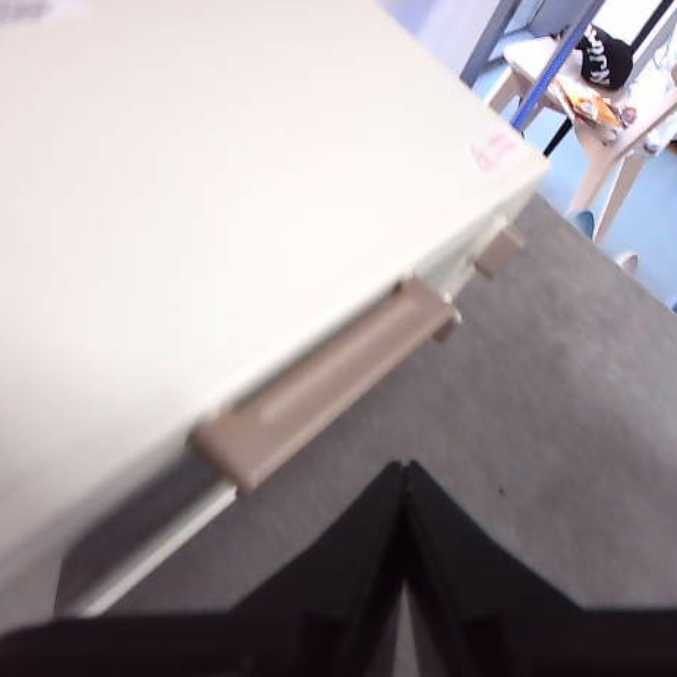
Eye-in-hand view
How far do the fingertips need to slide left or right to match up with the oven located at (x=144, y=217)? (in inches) left: 3.7
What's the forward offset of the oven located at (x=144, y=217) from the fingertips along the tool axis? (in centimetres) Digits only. 13.7
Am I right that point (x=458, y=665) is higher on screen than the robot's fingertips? no
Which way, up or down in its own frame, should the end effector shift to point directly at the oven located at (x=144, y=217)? up
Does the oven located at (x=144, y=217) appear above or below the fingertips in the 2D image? above
